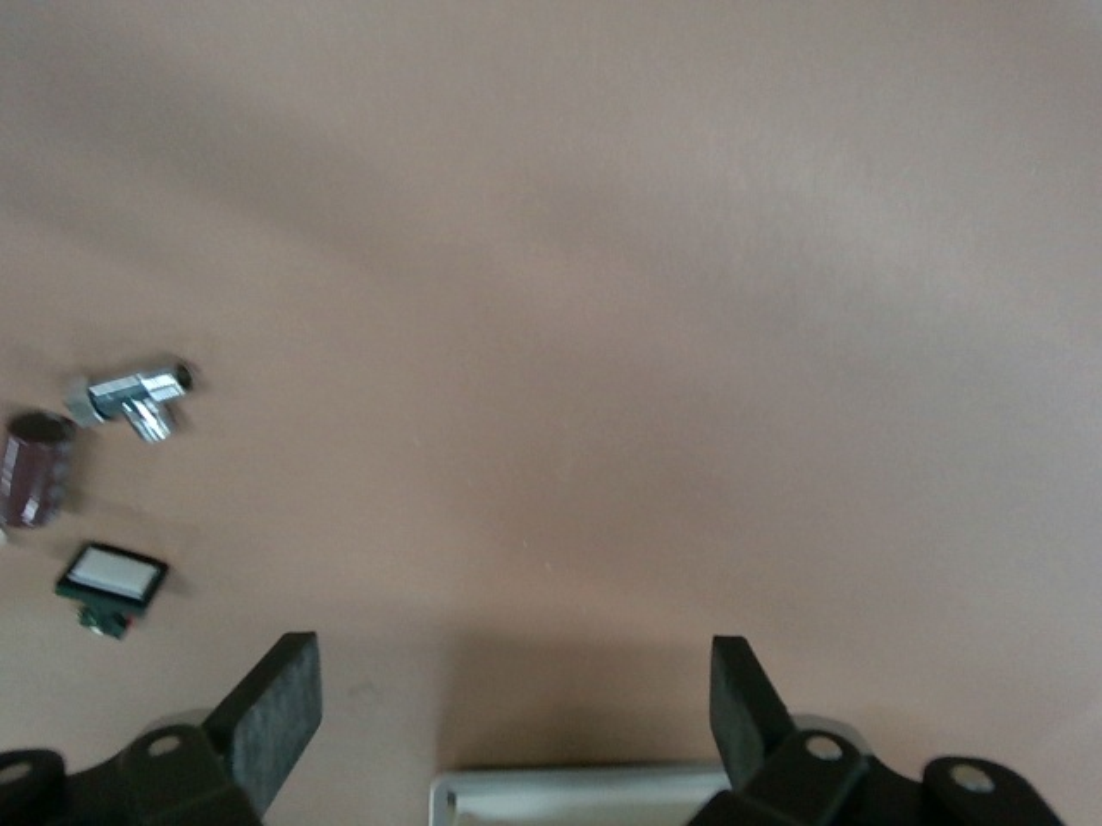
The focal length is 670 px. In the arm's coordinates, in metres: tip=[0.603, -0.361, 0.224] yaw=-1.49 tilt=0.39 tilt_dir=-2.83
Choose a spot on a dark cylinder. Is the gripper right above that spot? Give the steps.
Dark cylinder: pixel (40, 437)
Where the gripper would land: (495, 346)
Gap right in the picture ≈ -0.242 m
Gap up in the picture ≈ -0.033 m
Picture right, in the arm's axes = (cos(yaw), sin(yaw)) = (cos(-1.49), sin(-1.49)) = (0.081, -0.997)
Picture up, in the arm's axes = (-sin(yaw), cos(yaw)) = (0.997, 0.081)
Move = gap right · picture right + gap up · picture up = -0.242 · (0.081, -0.997) + (-0.033) · (0.997, 0.081) = (-0.053, 0.239) m
Goal = tip + move = (0.603, -0.361) + (-0.053, 0.239) = (0.550, -0.122) m
Distance to move = √((-0.053)² + 0.239²) = 0.245 m
Lined up (within 0.02 m)? 0.245 ≥ 0.02, so no
